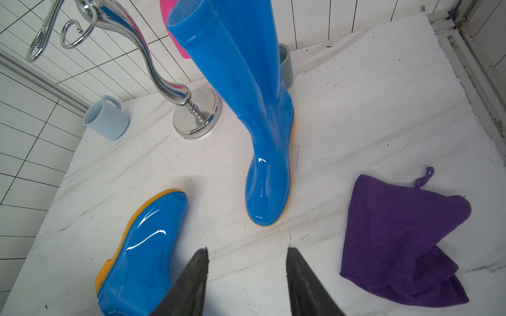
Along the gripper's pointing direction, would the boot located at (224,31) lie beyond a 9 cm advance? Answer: Yes
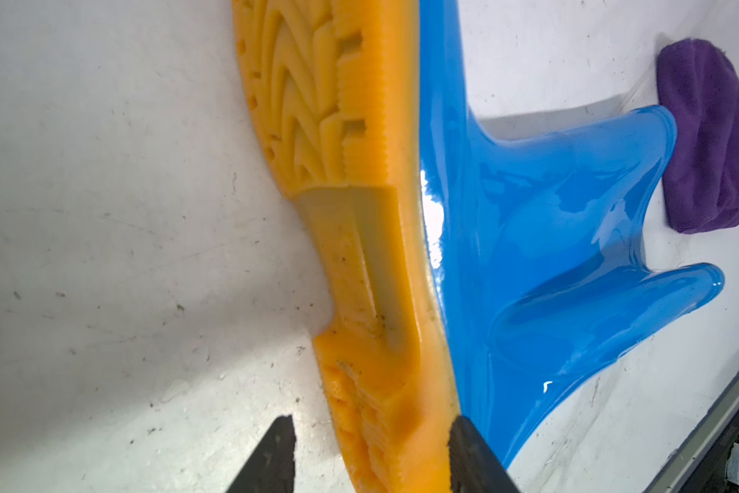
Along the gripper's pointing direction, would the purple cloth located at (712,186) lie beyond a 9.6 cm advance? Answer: Yes
